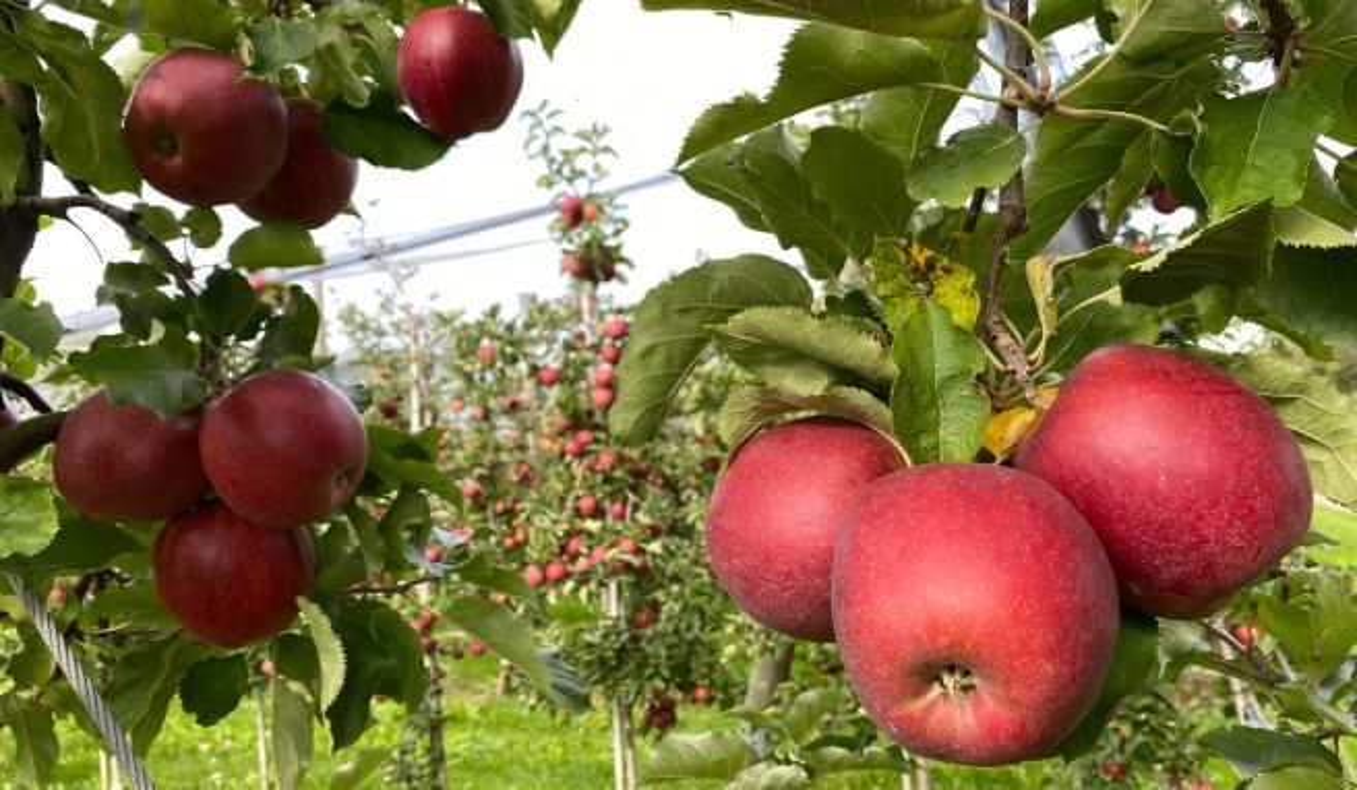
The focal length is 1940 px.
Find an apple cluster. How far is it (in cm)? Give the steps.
Location: (1010, 549)
Endpoints: (745, 611), (1308, 474)
Size in pixels = √((1308 - 745)² + (611 - 474)²) = 579 px
Actual size ≈ 15.7 cm
Depth = focal length × actual size / size in pixels = 1940 × 15.7 / 579 = 52.6 cm
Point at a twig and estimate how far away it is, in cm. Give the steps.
Location: (121, 220)
Endpoints: (21, 197), (191, 269)
Size in pixels = √((191 - 21)² + (269 - 197)²) = 185 px
Actual size ≈ 8.0 cm
Depth = focal length × actual size / size in pixels = 1940 × 8.0 / 185 = 83.9 cm
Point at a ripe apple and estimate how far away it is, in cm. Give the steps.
Location: (973, 611)
Endpoints: (911, 470), (1035, 755)
Size in pixels = √((1035 - 911)² + (755 - 470)²) = 311 px
Actual size ≈ 8.2 cm
Depth = focal length × actual size / size in pixels = 1940 × 8.2 / 311 = 51.2 cm
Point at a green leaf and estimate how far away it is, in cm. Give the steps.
Location: (816, 81)
Endpoints: (683, 143), (917, 42)
Size in pixels = √((917 - 683)² + (143 - 42)²) = 255 px
Actual size ≈ 7.6 cm
Depth = focal length × actual size / size in pixels = 1940 × 7.6 / 255 = 57.8 cm
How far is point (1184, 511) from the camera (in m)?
0.523
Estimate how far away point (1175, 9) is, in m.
0.574
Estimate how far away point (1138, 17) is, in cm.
57.2
